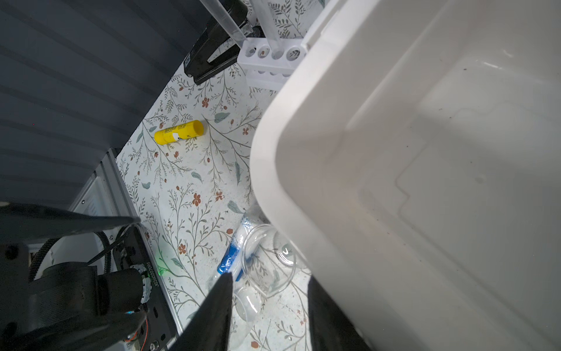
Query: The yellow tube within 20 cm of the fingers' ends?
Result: no
